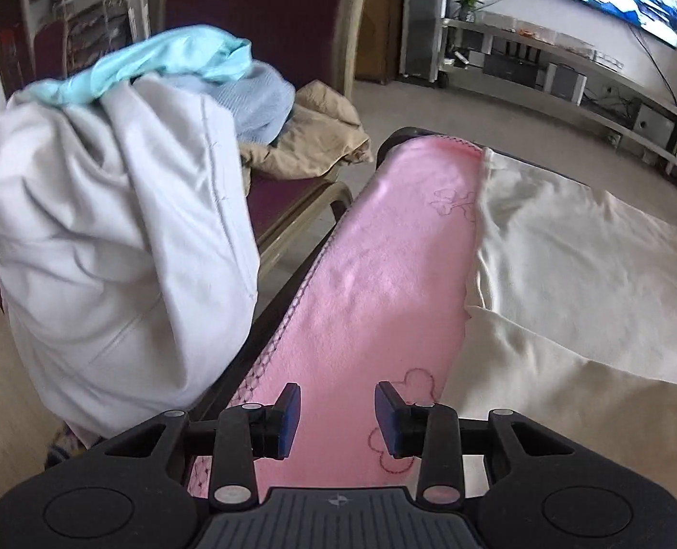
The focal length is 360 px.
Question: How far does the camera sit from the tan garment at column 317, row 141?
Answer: 13.6 in

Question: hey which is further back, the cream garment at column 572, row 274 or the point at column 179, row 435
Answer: the cream garment at column 572, row 274

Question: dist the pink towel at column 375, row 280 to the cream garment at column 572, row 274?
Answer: 8.3 in

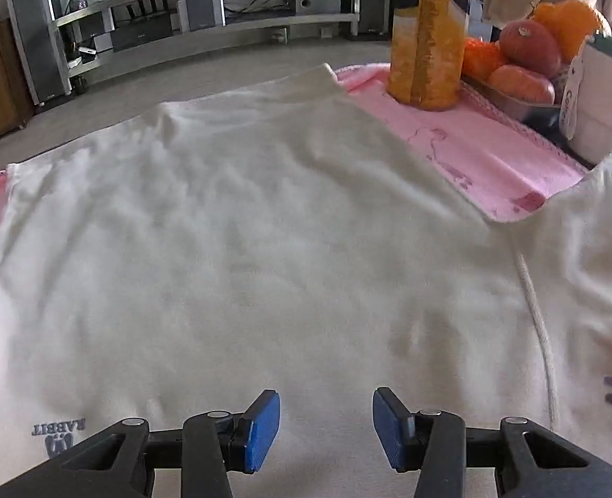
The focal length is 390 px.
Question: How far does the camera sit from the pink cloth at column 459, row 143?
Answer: 12.5 in

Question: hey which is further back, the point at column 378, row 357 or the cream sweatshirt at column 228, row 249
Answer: the cream sweatshirt at column 228, row 249

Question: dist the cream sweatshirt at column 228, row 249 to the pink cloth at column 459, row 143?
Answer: 8.8 in

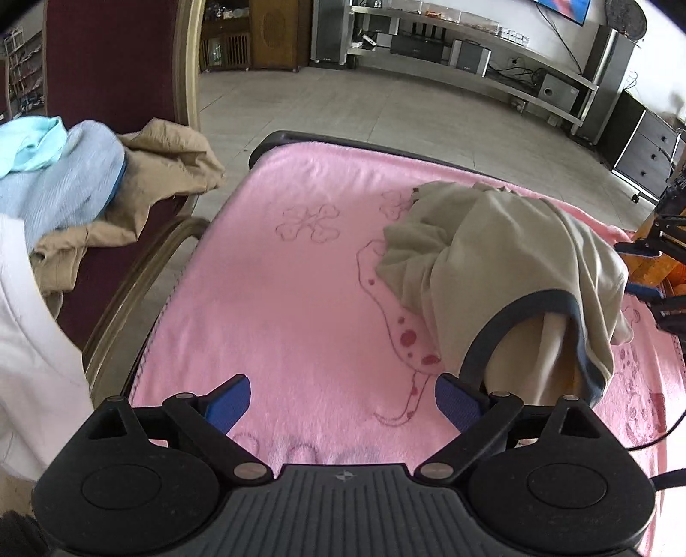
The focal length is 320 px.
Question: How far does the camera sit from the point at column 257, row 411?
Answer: 8.8 in

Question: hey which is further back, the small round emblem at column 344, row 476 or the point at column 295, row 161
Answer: the point at column 295, row 161

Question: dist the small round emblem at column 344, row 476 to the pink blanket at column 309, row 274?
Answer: 9.7 in

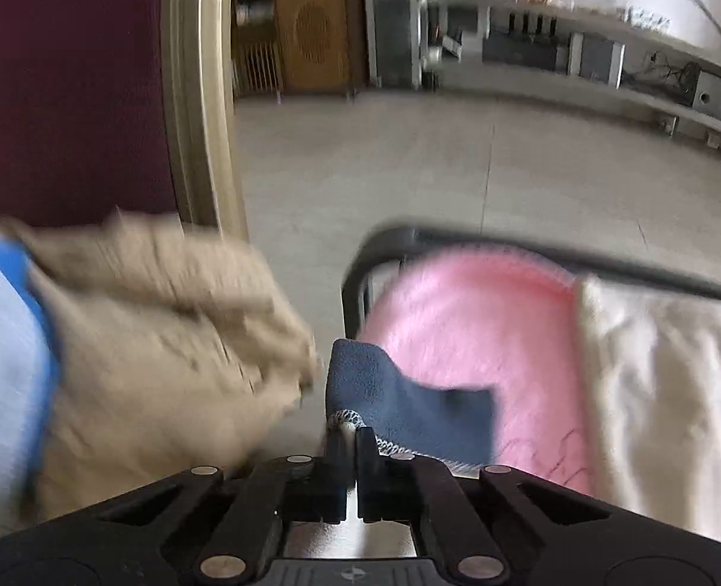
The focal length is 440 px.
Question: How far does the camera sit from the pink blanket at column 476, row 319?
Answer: 8.6 in

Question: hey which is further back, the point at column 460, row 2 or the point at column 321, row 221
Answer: the point at column 460, row 2

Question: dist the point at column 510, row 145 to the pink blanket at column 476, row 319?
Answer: 53.9 in

